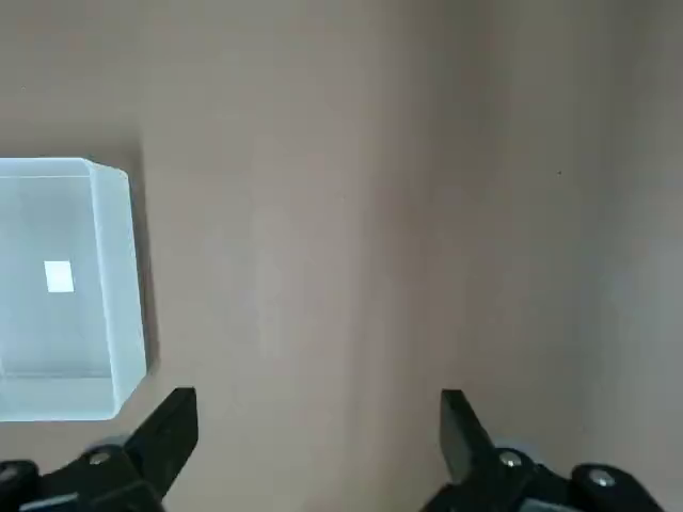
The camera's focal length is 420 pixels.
Q1. Work out how far the spot at pixel (x=614, y=242) is from the camera's viewpoint. (Unit: cm) Number only.
A1. 58.5

Q2. How far off is the spot at pixel (x=382, y=235) from whoever took this picture? (Unit: cm) Number only.
A2. 58.0

Q3. How far is the spot at pixel (x=479, y=274) from the spot at pixel (x=324, y=66)? (Unit: cm) Number only.
A3. 35.6

Q4. The spot at pixel (x=550, y=211) is how far from the camera? (Unit: cm) Number only.
A4. 57.8

Q5. Judge whether the spot at pixel (x=479, y=274) lies more than 50 centimeters away from the camera.
A5. yes

Q6. the depth at the spot at pixel (x=394, y=180)? (Unit: cm) Number only.
A6. 57.0

Q7. Measure the spot at pixel (x=550, y=211) to the spot at pixel (x=394, y=180), straight line. (Unit: cm) Number only.
A7. 22.4

